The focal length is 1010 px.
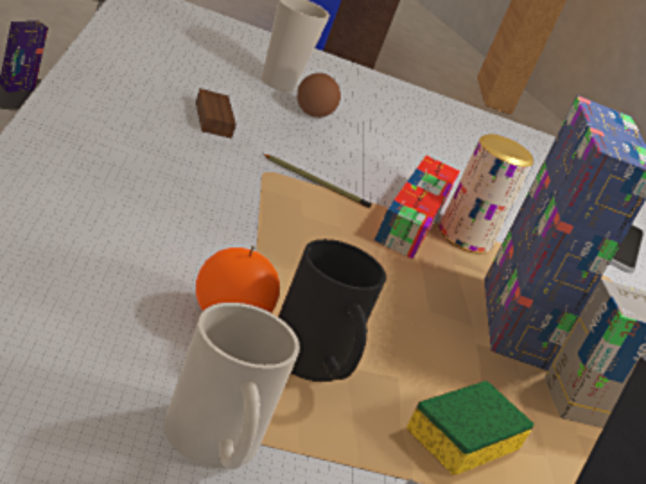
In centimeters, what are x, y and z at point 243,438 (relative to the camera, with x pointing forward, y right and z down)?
(65.0, -5.1, 12.6)

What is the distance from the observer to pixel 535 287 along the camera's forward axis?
93.2cm

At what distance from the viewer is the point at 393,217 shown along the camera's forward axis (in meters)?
1.064

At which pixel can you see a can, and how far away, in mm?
(485, 192), 1100 mm

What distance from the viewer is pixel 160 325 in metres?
0.828

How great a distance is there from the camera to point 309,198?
3.660ft

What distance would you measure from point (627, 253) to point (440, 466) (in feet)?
1.948

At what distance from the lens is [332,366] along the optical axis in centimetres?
81.0

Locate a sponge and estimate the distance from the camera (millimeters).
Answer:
(469,427), 797 millimeters

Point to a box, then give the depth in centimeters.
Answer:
(612,350), 87.2 centimeters

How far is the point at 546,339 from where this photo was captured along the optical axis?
95.7cm

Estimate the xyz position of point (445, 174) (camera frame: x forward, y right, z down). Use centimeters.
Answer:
(119.8, 14.6, -7.9)

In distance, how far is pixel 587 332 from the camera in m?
0.902

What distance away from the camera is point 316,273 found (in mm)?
791
